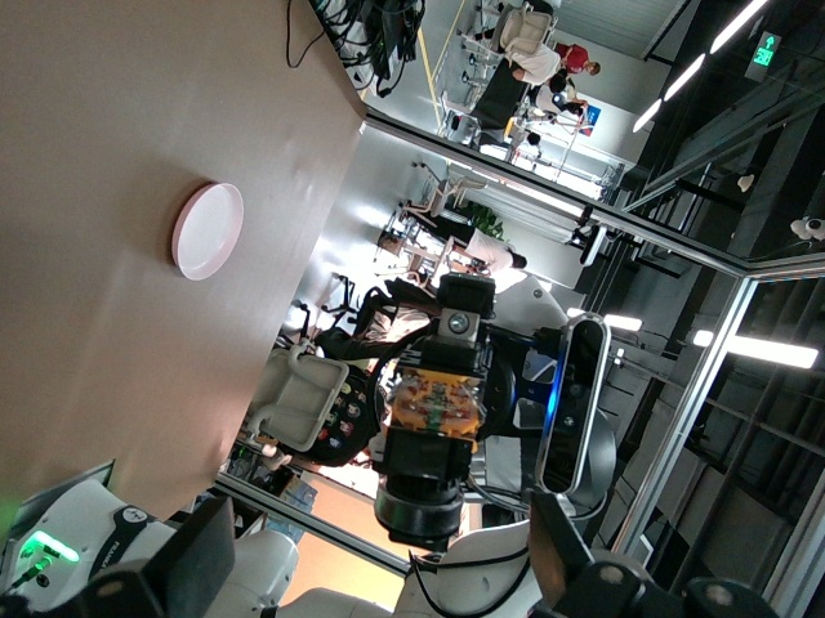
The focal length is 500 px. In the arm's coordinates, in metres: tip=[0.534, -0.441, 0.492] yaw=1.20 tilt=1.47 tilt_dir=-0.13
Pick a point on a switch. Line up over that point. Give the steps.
Switch: pixel (437, 403)
Going straight down, the gripper lands: left of the image
Error right in the image ~ 0.039 m
Error up in the image ~ -0.161 m
Image right, in the arm's axes = (cos(yaw), sin(yaw)) = (cos(1.20), sin(1.20)) = (0.362, 0.932)
Image up, in the arm's axes = (-sin(yaw), cos(yaw)) = (-0.932, 0.362)
Move = error right * image right + error up * image up = 0.039 * (0.362, 0.932) + (-0.161) * (-0.932, 0.362) = (0.164, -0.022) m
Target = tip + move = (0.534, -0.441) + (0.164, -0.022) = (0.698, -0.463) m
Length of the move = sqrt(0.164**2 + (-0.022)**2) = 0.165 m
Already lined up (within 0.02 m)? 0.165 >= 0.02, so no
